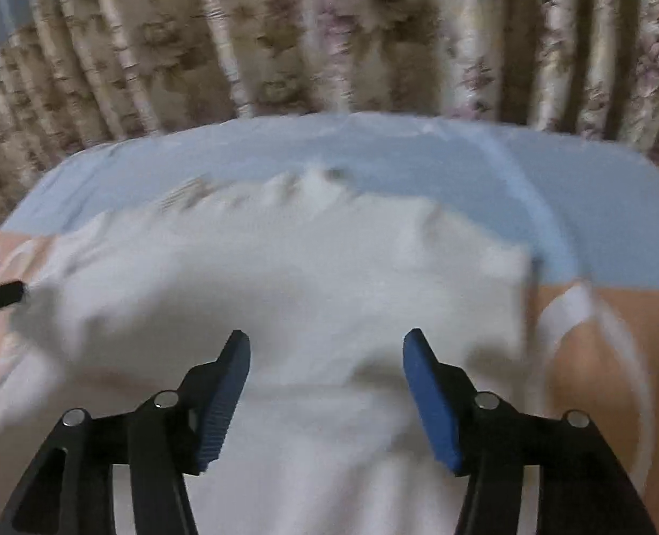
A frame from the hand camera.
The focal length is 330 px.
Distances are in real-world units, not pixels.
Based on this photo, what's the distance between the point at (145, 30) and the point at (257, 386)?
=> It comes to 68.8 cm.
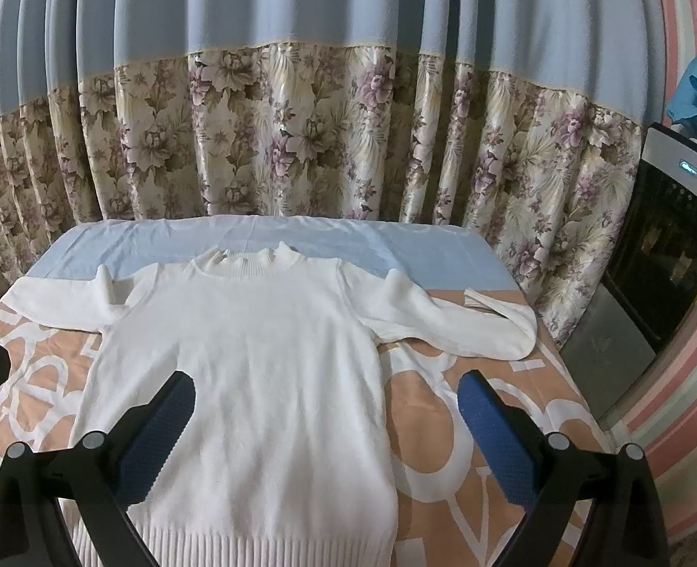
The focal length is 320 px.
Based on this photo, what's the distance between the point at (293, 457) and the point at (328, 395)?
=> It comes to 8.5 cm.
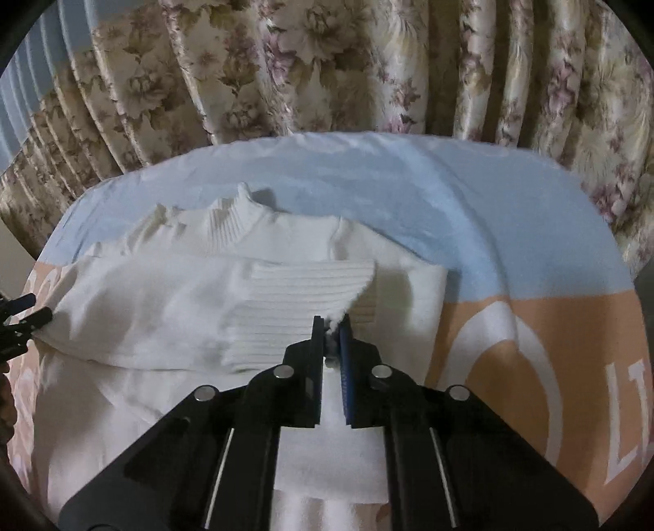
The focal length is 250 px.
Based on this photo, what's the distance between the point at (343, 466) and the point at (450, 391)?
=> It comes to 7.1 cm.
